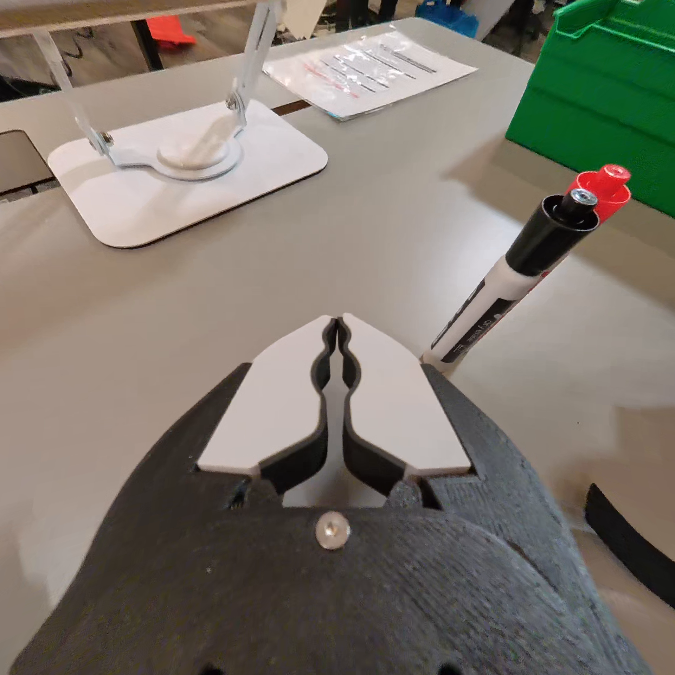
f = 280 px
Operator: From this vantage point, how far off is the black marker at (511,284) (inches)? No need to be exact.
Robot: approximately 4 inches
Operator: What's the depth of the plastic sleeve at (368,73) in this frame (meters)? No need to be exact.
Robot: approximately 0.41 meters
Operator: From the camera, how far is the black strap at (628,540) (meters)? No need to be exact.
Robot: approximately 0.14 meters
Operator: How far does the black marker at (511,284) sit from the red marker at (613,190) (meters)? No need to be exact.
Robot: approximately 0.04 meters
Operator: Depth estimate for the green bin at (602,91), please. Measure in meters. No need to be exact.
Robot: approximately 0.27 meters
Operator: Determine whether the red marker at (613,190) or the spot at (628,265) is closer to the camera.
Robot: the red marker at (613,190)
